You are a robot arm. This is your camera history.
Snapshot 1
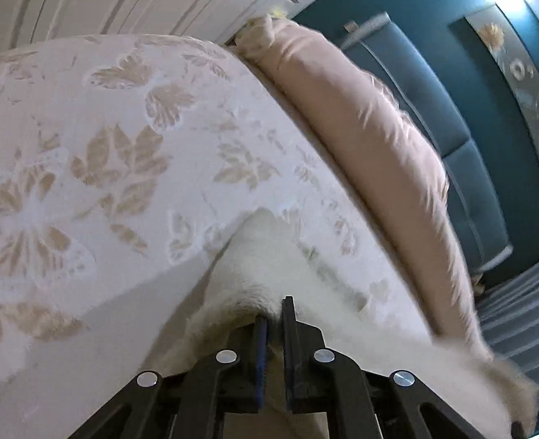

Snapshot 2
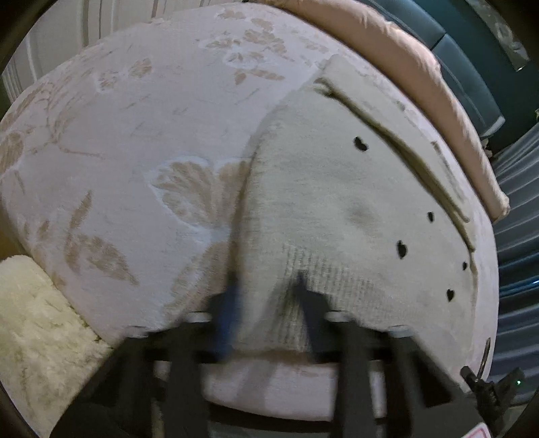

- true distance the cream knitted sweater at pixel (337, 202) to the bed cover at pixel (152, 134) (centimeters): 15.6
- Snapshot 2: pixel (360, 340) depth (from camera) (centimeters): 6.2
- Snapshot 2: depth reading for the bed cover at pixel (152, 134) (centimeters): 12.7
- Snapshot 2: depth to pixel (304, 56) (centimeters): 27.9
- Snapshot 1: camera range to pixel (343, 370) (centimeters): 6.5
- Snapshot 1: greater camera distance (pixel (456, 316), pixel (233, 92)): pixel (456, 316)
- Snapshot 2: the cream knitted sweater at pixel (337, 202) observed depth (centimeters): 16.4
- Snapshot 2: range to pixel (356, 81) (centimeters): 29.1
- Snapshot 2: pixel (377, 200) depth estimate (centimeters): 19.1
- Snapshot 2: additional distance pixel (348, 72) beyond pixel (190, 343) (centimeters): 23.5
